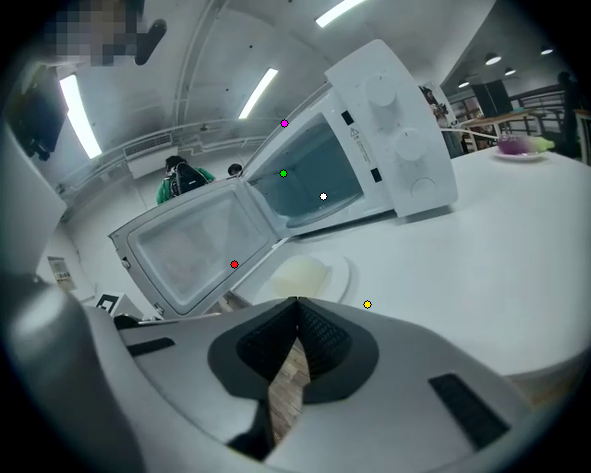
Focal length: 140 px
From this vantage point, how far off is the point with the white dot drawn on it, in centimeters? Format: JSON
{"answer_cm": 55.2}
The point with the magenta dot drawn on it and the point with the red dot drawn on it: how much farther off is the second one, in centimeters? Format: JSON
{"answer_cm": 8.6}
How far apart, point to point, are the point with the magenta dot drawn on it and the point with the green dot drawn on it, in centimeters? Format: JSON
{"answer_cm": 28.2}
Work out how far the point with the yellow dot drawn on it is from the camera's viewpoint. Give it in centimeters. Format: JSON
{"answer_cm": 12.9}
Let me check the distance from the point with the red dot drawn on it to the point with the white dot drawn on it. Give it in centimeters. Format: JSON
{"answer_cm": 41.6}
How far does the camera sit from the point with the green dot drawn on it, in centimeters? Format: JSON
{"answer_cm": 51.4}
